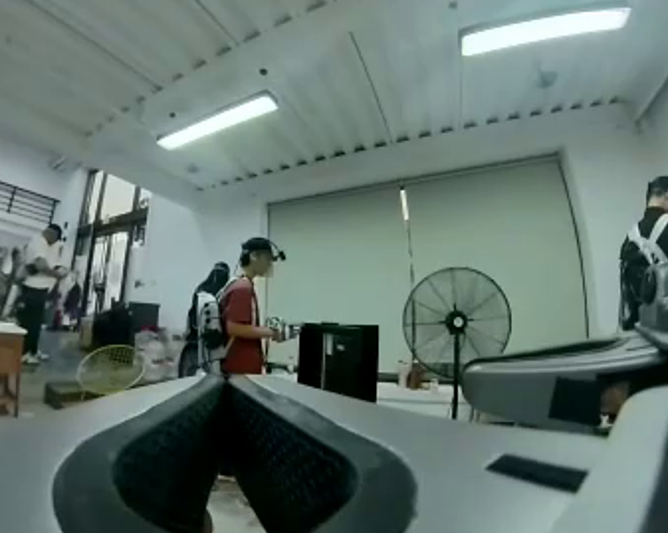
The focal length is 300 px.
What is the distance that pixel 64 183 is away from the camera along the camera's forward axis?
12.093 feet

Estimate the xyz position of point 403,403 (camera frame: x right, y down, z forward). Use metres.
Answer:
(0.692, 1.265, 2.861)

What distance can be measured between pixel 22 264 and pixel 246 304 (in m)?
2.451

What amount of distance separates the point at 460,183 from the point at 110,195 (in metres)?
5.182

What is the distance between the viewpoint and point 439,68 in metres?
2.077

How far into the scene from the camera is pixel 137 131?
7.474 ft

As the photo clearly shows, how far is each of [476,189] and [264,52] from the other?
250.6cm

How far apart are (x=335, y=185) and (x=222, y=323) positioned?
2257mm

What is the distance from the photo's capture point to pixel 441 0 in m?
1.436

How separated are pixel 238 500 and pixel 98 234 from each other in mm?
4749

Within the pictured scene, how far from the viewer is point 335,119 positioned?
8.650ft

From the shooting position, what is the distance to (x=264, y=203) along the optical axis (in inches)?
144.39

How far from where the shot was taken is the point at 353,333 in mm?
1550

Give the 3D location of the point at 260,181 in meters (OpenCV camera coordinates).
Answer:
(-0.893, -1.089, 3.640)

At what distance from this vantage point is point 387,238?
3.349m

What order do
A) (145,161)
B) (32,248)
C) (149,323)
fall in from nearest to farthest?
1. (32,248)
2. (145,161)
3. (149,323)

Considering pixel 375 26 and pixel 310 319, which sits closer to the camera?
pixel 375 26

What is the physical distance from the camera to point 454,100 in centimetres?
247.6

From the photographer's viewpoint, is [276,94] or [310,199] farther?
[310,199]

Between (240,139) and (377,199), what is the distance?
64.55 inches

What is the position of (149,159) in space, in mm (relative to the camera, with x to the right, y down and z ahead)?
(-2085, -1257, 2862)

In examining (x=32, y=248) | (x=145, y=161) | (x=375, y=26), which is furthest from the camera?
(x=145, y=161)

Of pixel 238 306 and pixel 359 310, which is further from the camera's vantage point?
pixel 359 310
